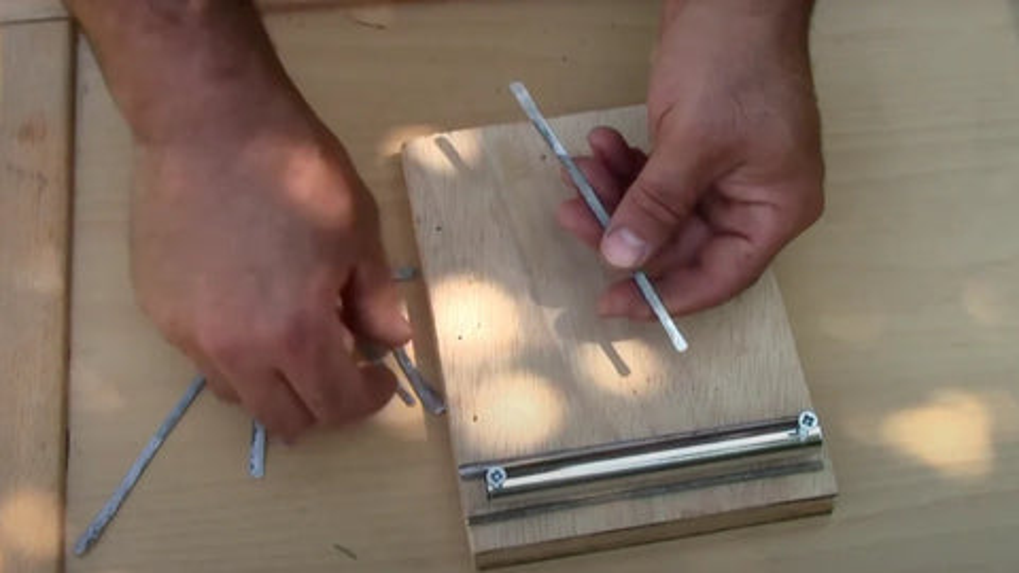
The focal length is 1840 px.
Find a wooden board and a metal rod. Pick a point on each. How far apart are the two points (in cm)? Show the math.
Wooden board: pixel (574, 353), depth ≈ 80.1 cm
Metal rod: pixel (650, 459), depth ≈ 77.4 cm
Gap in the image plane ≈ 5.4 cm
Depth gap = 80.1 − 77.4 = 2.7 cm
Total distance = √(gap in the image plane² + depth gap²) = √(5.4² + 2.7²) = 6.0 cm
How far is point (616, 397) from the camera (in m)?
0.793
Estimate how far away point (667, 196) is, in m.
0.778
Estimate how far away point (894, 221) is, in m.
0.851
